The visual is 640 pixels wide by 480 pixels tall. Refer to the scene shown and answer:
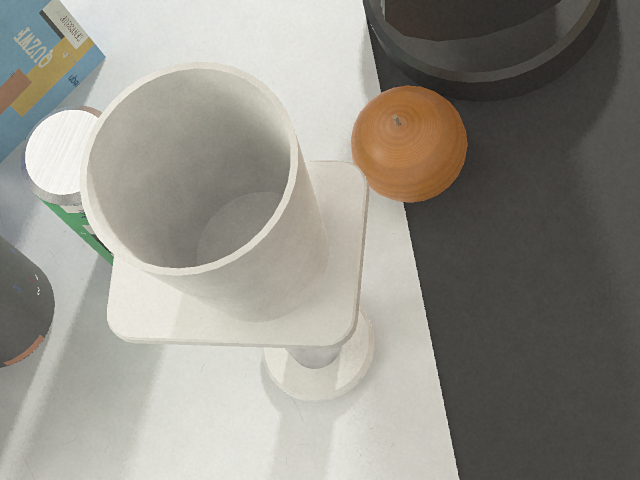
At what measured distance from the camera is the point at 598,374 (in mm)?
1002

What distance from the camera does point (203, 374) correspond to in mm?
1050

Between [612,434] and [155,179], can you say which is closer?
[155,179]

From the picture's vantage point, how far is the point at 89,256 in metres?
1.089

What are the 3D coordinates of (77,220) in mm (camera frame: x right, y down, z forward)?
(-122, -10, 978)

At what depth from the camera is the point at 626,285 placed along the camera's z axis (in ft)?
3.324

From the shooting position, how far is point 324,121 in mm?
1082

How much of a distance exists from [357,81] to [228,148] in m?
0.247

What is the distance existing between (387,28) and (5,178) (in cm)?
24.0

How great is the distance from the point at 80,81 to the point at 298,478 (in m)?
0.273

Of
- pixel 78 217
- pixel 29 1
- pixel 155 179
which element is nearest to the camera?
pixel 155 179

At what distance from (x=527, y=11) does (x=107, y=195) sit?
0.949 ft

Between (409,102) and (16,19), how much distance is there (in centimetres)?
21.6

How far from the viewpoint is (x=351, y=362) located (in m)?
1.025

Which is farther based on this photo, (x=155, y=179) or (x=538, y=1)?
(x=538, y=1)

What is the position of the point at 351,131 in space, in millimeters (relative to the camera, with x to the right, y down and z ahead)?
(17, -60, 1076)

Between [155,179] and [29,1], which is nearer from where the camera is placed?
[155,179]

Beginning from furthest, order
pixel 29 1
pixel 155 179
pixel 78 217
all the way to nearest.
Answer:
pixel 29 1, pixel 78 217, pixel 155 179

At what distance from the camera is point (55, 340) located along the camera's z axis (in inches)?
42.40

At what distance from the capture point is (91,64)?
1.120 meters

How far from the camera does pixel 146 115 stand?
81.0 centimetres

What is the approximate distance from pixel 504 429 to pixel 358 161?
0.160 metres

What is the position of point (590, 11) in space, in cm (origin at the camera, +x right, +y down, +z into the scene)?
(14.4, -12.2, 103.2)
